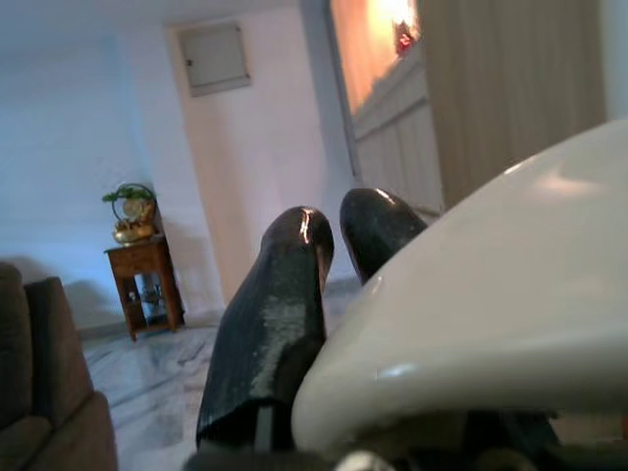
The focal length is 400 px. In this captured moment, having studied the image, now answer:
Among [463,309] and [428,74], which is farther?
[428,74]

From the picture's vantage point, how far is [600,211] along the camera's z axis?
0.059 m

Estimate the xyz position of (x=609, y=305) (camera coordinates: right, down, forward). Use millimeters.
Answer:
(36, 9, 49)

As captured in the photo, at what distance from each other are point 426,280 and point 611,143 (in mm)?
42

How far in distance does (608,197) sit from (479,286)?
23mm

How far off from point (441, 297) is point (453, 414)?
18 mm

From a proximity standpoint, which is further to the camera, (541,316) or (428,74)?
(428,74)

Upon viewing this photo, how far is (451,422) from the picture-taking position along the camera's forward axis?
6.2cm

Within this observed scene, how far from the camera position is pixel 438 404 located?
0.060 metres

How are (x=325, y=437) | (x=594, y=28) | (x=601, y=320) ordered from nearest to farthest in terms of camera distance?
(x=601, y=320)
(x=325, y=437)
(x=594, y=28)

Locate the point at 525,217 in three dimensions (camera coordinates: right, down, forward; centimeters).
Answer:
(3.7, -0.2, 6.8)

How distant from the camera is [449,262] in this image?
73 millimetres

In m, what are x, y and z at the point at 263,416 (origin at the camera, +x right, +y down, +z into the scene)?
(-0.011, 0.039, 0.081)

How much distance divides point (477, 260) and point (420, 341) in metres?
0.017

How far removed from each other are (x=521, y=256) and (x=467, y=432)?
0.095ft

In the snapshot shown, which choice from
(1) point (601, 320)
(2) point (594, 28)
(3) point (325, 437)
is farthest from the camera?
(2) point (594, 28)

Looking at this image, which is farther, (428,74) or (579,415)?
(428,74)

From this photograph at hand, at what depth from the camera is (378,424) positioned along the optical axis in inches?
2.59

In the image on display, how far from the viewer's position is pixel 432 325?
0.064 meters

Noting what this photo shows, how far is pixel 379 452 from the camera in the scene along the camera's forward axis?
6.8cm

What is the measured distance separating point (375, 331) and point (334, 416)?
16 millimetres

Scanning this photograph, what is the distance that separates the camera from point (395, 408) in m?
0.063

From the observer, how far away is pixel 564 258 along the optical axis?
0.057 metres
